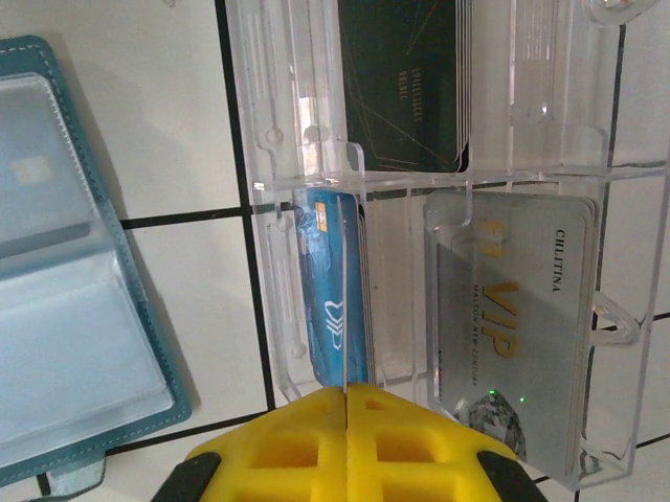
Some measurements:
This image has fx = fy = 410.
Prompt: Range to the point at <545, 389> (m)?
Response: About 0.128 m from the camera.

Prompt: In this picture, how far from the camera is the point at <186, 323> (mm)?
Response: Its depth is about 179 mm.

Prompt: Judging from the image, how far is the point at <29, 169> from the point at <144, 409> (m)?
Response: Close to 0.104 m.

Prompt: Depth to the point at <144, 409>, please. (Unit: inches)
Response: Somewhere near 6.9 in.

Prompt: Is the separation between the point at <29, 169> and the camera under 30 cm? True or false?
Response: true

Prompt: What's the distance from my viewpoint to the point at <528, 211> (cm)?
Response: 11.9 cm from the camera.

